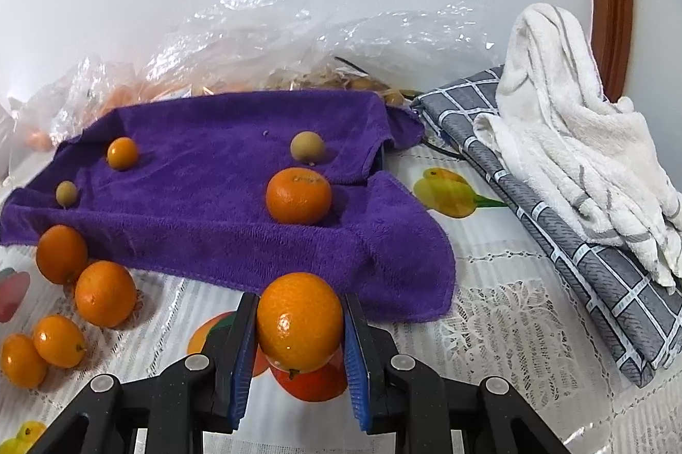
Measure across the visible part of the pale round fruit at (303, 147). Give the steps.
Actual span ≈ 2.7 cm
Endpoints: (290, 147), (325, 147)
Span in pixels = 325 − 290 = 35 px
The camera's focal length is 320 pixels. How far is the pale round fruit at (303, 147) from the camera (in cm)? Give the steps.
Distance from the camera = focal length × actual span / span in pixels = 320 × 2.7 / 35 = 24.7 cm
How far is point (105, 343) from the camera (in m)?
0.151
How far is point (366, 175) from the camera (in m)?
0.213
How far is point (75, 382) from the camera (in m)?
0.129
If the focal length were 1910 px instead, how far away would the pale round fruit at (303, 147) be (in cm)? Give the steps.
Distance from the camera = focal length × actual span / span in pixels = 1910 × 2.7 / 35 = 147.3 cm
